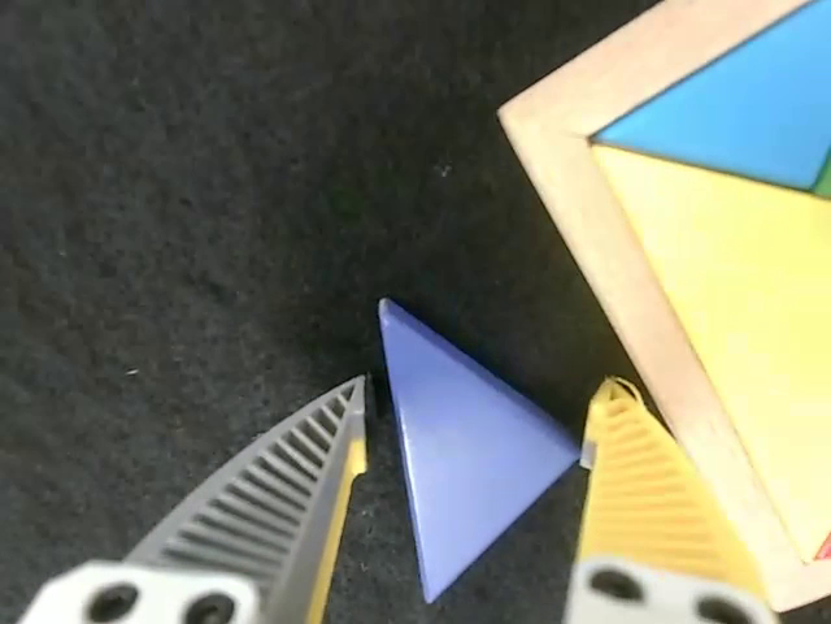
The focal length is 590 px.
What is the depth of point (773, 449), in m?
0.106
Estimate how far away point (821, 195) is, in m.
0.089
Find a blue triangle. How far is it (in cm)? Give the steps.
Position in the image: (483, 451)
Endpoints: (403, 451), (557, 426)
Size in the image = sqrt((557 - 403)^2 + (451 - 426)^2) = 156 px
Physical size: about 2.8 cm
Depth = focal length * physical size / size in the image = 590 * 2.8 / 156 = 10.6 cm
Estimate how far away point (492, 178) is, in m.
0.092
